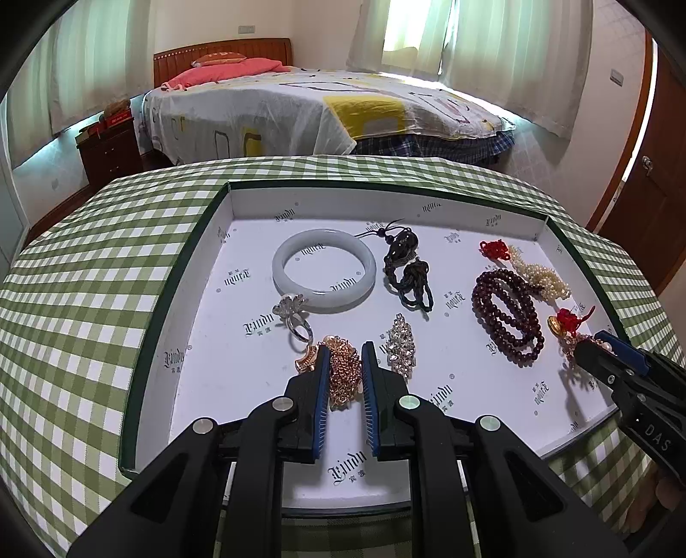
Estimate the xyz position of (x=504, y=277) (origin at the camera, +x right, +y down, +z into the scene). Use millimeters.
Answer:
(124, -8, 180)

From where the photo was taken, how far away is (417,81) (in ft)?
4.223

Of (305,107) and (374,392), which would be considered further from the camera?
(305,107)

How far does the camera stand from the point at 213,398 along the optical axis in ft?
0.369

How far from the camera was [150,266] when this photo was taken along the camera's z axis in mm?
168

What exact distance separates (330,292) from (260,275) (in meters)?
0.052

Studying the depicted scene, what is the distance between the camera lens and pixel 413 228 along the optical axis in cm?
22.2

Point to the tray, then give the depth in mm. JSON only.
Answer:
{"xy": [171, 301], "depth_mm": 117}

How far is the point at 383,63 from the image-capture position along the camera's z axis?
4.366ft

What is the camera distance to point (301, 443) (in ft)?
0.209

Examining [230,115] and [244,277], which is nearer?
[244,277]

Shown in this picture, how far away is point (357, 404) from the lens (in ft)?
0.397

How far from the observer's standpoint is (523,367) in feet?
0.458

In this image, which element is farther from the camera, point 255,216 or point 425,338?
point 255,216

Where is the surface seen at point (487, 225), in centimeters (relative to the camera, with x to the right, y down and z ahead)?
(14.1, -6.1, 23.2)

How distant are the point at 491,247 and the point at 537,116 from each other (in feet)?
5.053

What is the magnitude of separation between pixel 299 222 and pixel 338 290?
87 mm

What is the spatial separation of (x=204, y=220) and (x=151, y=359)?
0.333 feet

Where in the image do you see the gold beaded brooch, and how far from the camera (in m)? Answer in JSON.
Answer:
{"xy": [343, 373], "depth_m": 0.125}
